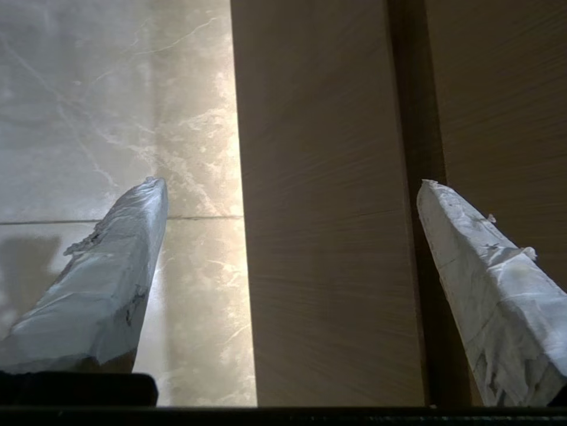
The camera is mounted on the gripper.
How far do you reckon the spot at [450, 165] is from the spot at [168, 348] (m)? ~0.505 m
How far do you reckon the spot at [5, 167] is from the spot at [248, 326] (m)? ~0.439 m
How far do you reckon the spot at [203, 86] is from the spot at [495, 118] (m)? ~0.554 m
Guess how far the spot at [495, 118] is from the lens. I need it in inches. ~8.1 in
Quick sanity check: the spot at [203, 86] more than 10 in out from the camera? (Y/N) Y
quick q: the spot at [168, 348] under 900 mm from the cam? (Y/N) Y
